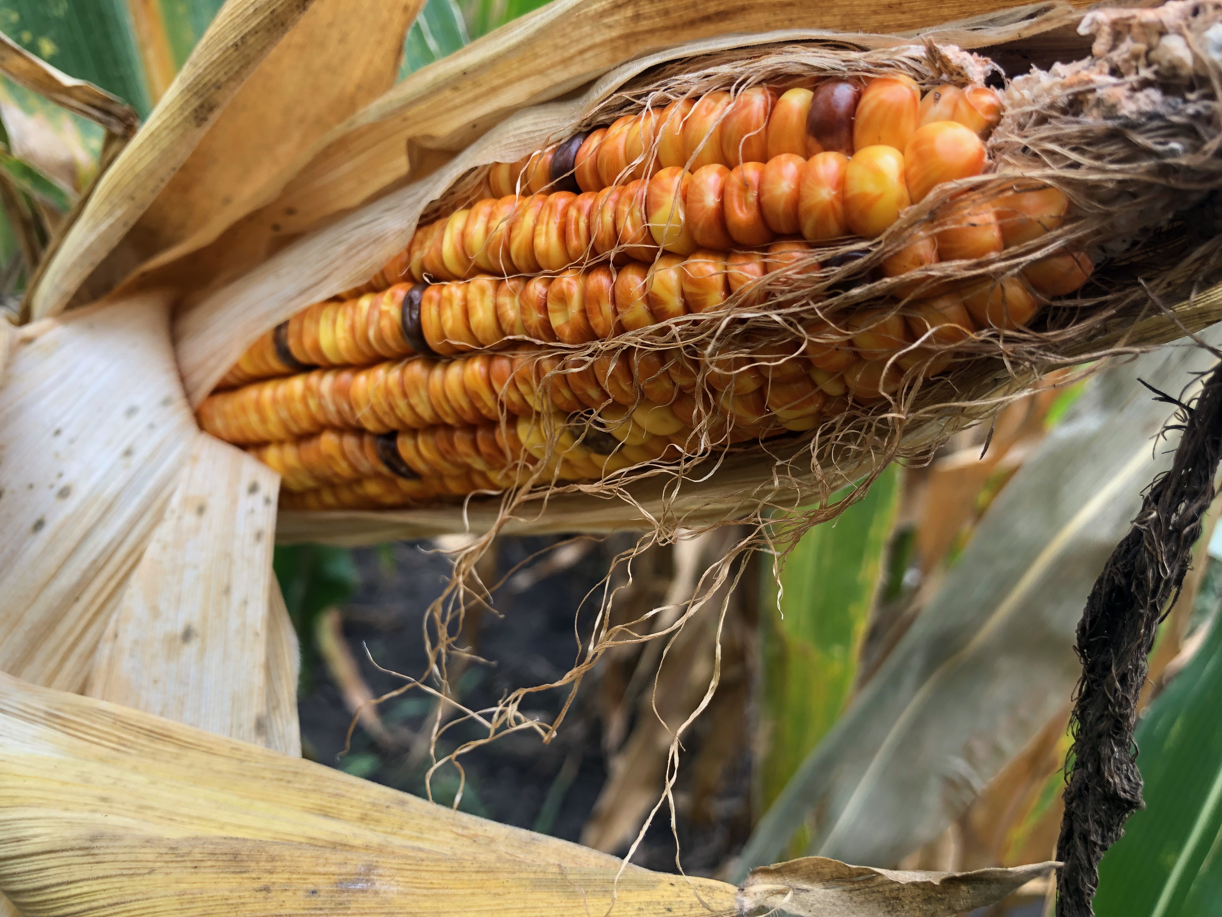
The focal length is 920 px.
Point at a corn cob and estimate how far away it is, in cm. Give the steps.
Pixel: (710, 180)
Endpoints: (368, 287), (999, 116)
Size in pixels = √((999 - 368)² + (287 - 116)²) = 654 px
True size ≈ 11.5 cm
Distance = focal length × true size / size in pixels = 920 × 11.5 / 654 = 16.2 cm
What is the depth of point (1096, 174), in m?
0.139
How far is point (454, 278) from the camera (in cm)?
20.2
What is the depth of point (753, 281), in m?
0.158
